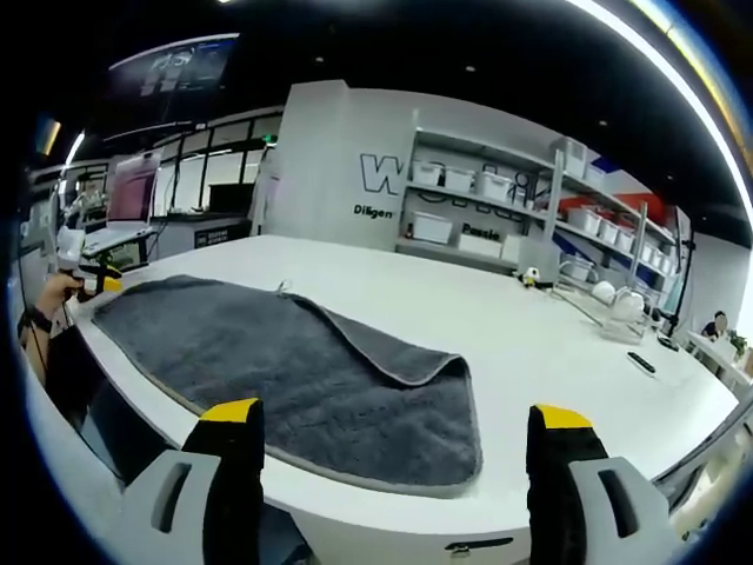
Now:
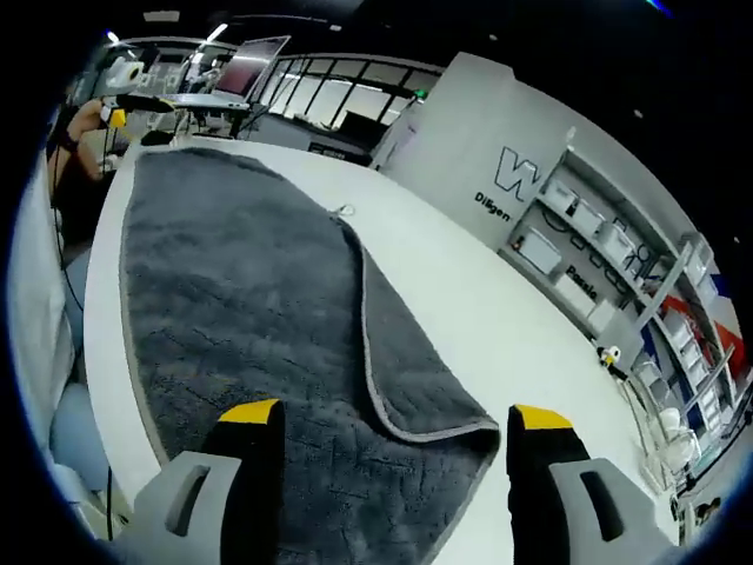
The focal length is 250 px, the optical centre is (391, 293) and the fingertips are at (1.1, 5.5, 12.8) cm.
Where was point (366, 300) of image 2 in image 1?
[346, 333]
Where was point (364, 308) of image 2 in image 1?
[348, 338]
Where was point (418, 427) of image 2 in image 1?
[419, 377]
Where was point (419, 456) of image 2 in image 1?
[430, 389]
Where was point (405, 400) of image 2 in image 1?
[404, 369]
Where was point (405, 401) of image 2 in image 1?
[405, 369]
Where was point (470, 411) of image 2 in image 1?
[439, 357]
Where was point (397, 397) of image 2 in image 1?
[400, 369]
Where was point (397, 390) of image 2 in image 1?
[397, 366]
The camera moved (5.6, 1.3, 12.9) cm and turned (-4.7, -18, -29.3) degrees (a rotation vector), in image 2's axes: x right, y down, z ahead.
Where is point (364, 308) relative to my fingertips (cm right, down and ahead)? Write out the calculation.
Match in image 1: (348, 338)
Lens distortion: small
With the camera's turn undone = (348, 338) rotated by (4.7, 18, 29.3) degrees = (413, 311)
Disparity in x = 413 - 364 = 49 px
Pixels from centre = 413 - 391 = 22 px
Depth = (focal length × move right - pixels from centre × move ahead) / disparity = (250 × 5.6 - 22 × 12.9) / 49 = (1400 - 283.8) / 49 = 1116.2 / 49 = 22.8 cm
Right of the camera = (x - centre x) × depth / focal length = (364 - 391) × 22.8 / 250 = -2.5 cm
Down from the camera = (y - centre y) × depth / focal length = (308 - 293) × 22.8 / 250 = 1.4 cm
From the fingertips = (right, down, depth) - fingertips = (-2.5, 1.4, 22.8) - (1.1, 5.5, 12.8) = (-3.6, -4.1, 10.0) cm
Between the fingers? no
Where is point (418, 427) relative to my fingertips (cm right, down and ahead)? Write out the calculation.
Match in image 1: (419, 377)
Lens distortion: too large to triangulate
Depth by eye ≈ 16.2 cm
Right of the camera ≈ 2.0 cm
Down from the camera ≈ 9.7 cm
From the fingertips = (right, down, depth) - fingertips = (2.0, 9.7, 16.2) - (1.1, 5.5, 12.8) = (0.9, 4.2, 3.4) cm
Between the fingers? no
